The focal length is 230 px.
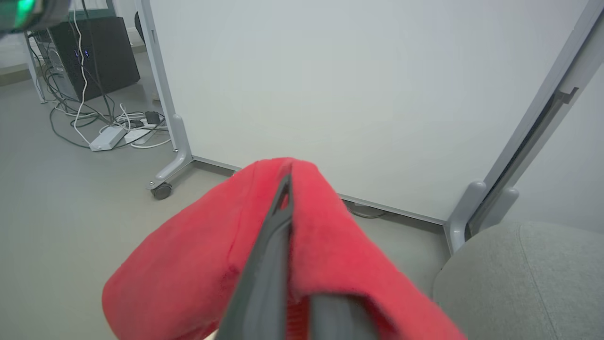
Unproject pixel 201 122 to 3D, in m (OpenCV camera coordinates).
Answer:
(-0.337, -0.155, 0.784)

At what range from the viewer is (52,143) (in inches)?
40.97

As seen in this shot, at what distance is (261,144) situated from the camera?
2.465 ft

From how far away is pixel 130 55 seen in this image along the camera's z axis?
5.474ft

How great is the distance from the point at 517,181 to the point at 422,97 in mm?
328

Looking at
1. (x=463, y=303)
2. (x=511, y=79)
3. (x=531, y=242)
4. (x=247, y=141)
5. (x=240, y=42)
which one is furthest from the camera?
(x=247, y=141)

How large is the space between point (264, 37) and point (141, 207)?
2.194ft

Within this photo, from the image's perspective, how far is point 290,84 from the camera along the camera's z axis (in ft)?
1.99

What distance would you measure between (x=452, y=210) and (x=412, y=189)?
0.439 ft

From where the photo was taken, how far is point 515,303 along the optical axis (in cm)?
26.5

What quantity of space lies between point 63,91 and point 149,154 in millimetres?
968

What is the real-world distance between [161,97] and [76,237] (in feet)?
1.63

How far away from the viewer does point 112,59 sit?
1527 millimetres

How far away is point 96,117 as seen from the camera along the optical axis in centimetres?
125.7

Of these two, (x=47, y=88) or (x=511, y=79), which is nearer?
(x=511, y=79)

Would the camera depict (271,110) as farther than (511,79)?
Yes

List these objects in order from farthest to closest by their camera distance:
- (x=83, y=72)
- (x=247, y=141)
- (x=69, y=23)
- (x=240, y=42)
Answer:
(x=83, y=72)
(x=69, y=23)
(x=247, y=141)
(x=240, y=42)

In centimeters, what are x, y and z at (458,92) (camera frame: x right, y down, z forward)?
(34.6, -16.4, 49.2)

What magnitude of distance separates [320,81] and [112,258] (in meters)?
0.73

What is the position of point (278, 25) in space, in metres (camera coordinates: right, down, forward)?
(-0.050, -0.336, 0.537)

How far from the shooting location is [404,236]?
0.73 meters

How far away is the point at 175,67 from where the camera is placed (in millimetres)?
693

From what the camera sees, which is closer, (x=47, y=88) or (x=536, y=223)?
(x=536, y=223)
